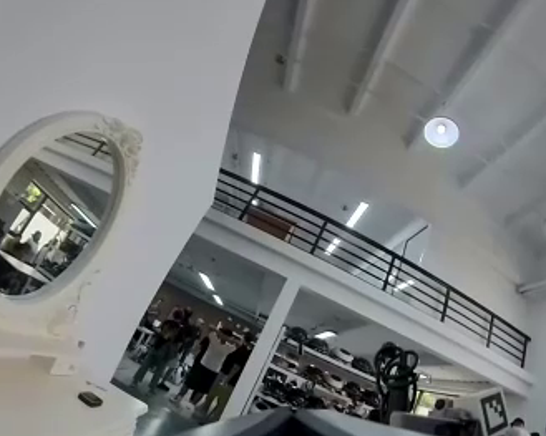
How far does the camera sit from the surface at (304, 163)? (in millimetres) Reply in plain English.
Looking through the camera, the surface at (304, 163) is about 5321 mm away.
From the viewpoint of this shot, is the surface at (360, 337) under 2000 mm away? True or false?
false
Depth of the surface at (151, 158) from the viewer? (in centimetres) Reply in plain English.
Measured from the camera, the surface at (151, 158) is 101.5 cm away.
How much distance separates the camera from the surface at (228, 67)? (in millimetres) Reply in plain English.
In camera coordinates, the surface at (228, 67) has a depth of 1278 mm.
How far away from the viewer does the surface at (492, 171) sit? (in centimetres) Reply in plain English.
The surface at (492, 171) is at a depth of 405.6 cm.
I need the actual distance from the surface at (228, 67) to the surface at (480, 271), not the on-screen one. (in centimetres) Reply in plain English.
The distance of the surface at (228, 67) from the surface at (480, 271) is about 582.5 cm.
